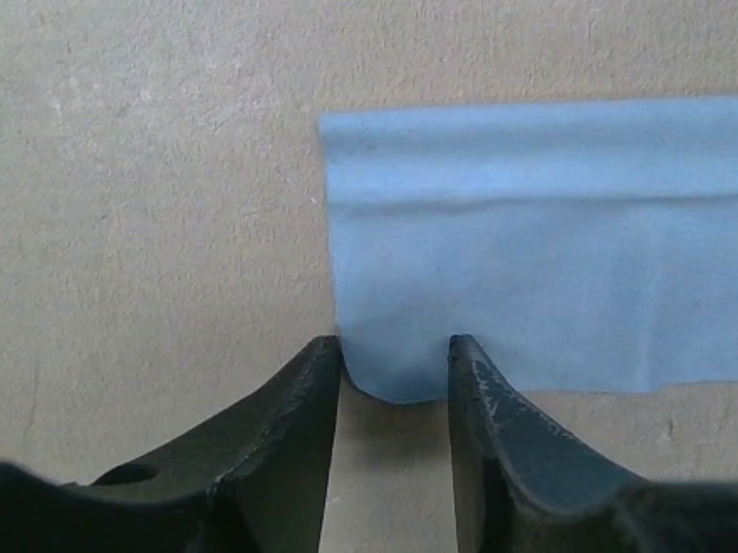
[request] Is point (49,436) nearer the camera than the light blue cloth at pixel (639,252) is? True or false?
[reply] false
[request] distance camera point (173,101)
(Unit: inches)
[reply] 5.6 in or so.
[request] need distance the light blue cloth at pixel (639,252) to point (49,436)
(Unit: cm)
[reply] Estimated: 14.7 cm.
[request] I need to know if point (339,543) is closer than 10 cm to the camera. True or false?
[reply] false
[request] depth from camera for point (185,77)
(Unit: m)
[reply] 0.141 m.
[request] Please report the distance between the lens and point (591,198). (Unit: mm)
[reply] That's 139 mm.
